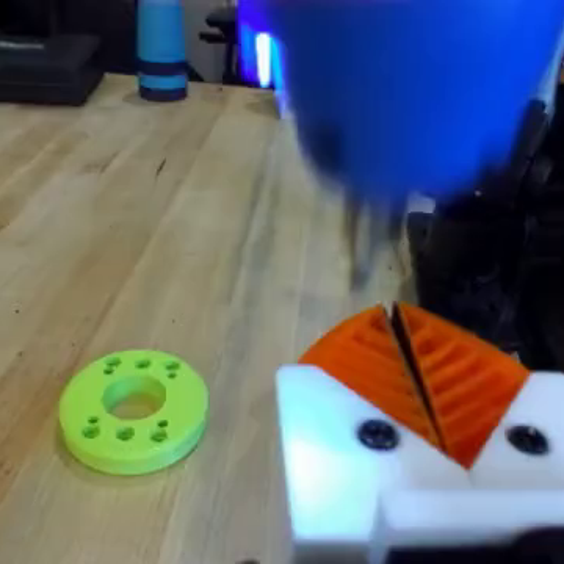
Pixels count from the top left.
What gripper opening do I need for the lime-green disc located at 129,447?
0.086 meters.

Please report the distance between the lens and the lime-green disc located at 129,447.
0.315 meters.

